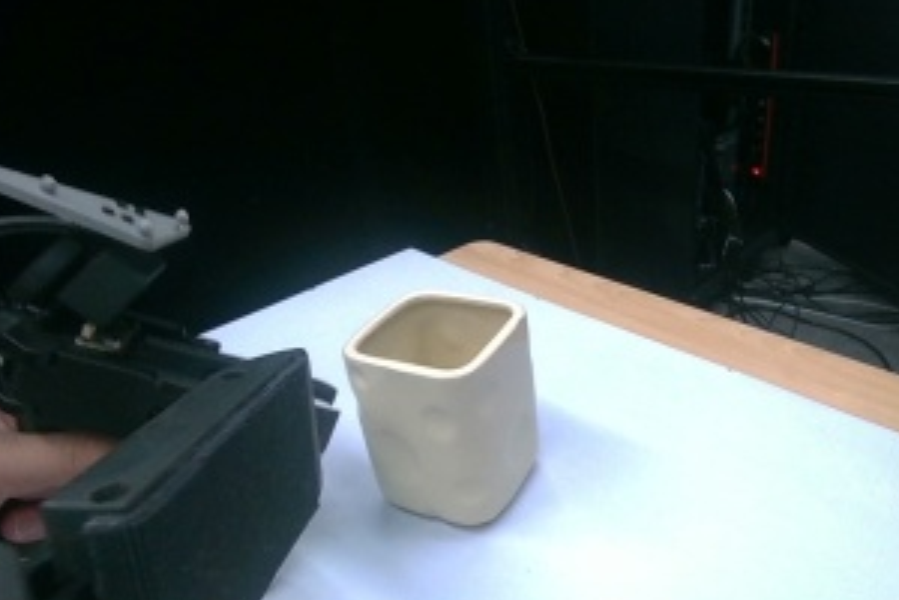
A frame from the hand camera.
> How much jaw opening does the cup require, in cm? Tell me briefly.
Looks like 9.8 centimetres.
